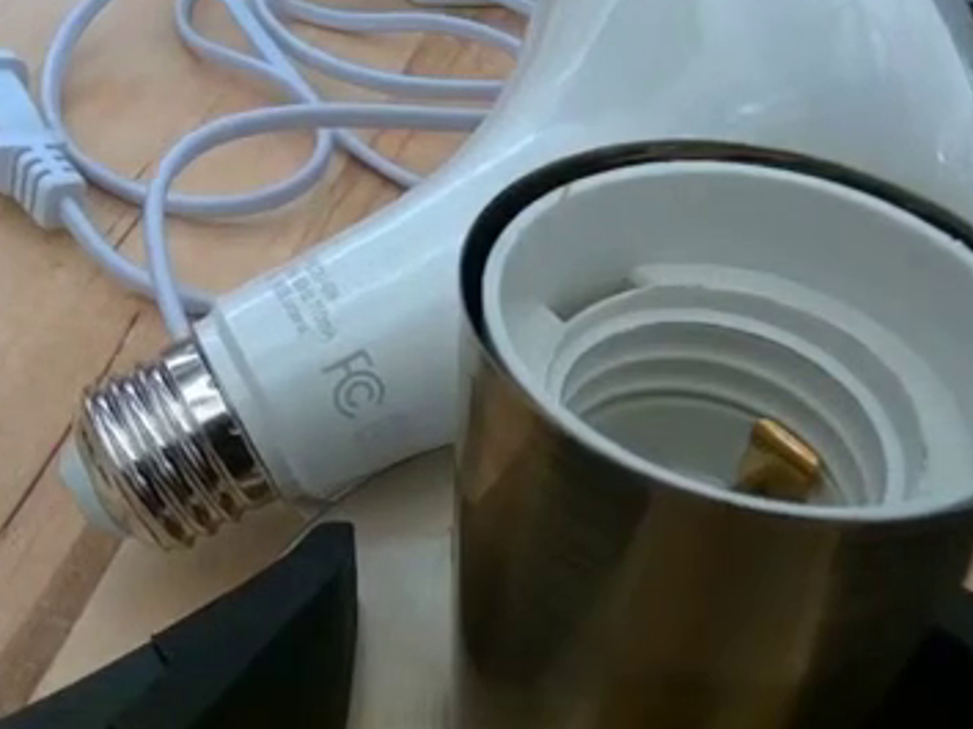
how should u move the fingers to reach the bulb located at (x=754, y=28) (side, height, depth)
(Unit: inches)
right by 0.9 inches; up by 2.5 inches; forward by 1.3 inches
